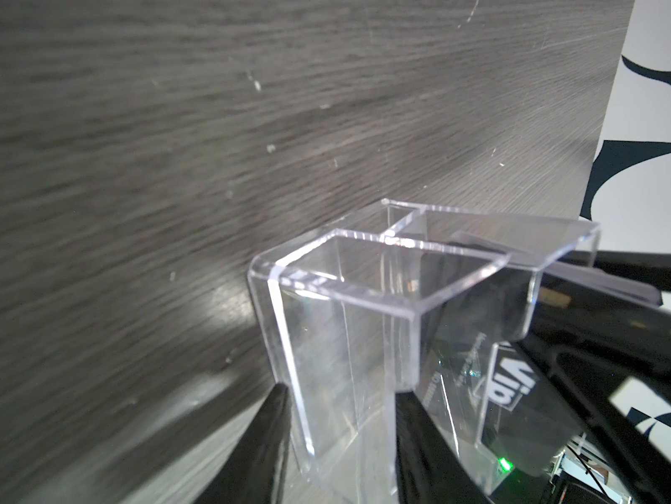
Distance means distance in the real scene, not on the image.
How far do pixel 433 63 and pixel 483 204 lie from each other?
9.6 cm

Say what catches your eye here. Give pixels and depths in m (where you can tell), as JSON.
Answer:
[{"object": "grey tabletop", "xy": [144, 175], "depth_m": 0.058}, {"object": "black card", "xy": [511, 386], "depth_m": 0.097}, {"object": "clear acrylic stand", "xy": [360, 318]}]

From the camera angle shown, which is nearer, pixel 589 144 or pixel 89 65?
pixel 89 65

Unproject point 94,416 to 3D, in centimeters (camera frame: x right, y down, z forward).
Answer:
(-5.6, 3.5, 6.4)

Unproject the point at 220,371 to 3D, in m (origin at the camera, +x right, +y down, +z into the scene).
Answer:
(-0.034, 0.033, 0.083)

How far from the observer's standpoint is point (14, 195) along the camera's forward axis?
4.7cm

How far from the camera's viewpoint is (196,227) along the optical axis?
0.068 m

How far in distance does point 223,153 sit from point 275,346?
5.5 centimetres

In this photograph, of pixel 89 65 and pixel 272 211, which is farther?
pixel 272 211

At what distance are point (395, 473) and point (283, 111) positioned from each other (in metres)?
0.113

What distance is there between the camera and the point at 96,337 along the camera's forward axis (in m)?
0.060

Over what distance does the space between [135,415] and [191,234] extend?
45 millimetres

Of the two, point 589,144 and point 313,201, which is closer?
point 313,201

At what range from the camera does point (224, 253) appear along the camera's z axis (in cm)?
7.4

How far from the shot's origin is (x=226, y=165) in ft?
0.223

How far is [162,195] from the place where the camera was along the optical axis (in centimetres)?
6.1

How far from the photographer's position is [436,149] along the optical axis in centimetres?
12.4

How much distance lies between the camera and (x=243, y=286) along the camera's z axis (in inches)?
3.17
